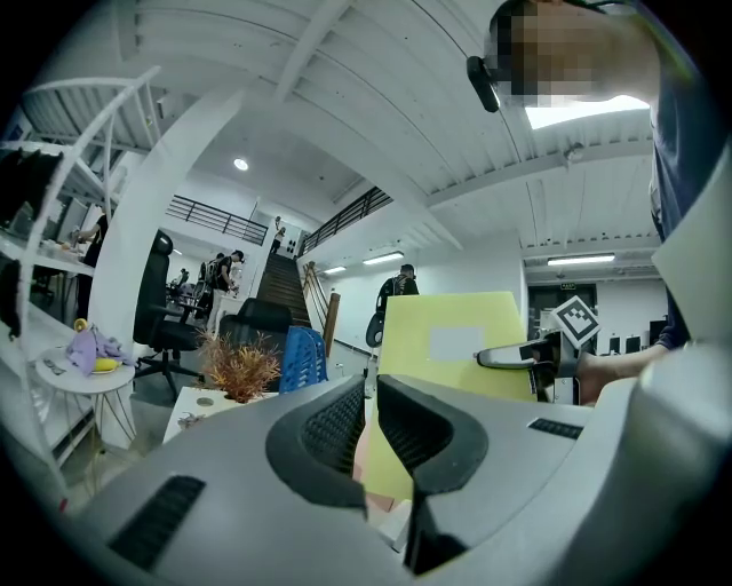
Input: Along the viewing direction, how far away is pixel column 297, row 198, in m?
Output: about 6.01 meters
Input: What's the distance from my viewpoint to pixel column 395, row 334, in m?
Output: about 0.30 meters
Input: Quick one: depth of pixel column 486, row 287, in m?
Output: about 2.31 meters
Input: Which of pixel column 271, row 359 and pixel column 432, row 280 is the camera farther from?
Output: pixel column 432, row 280
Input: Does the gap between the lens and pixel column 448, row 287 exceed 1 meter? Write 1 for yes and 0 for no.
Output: 1
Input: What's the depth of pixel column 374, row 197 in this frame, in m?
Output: about 3.27 meters
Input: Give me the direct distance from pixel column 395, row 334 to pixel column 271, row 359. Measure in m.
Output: about 0.33 meters
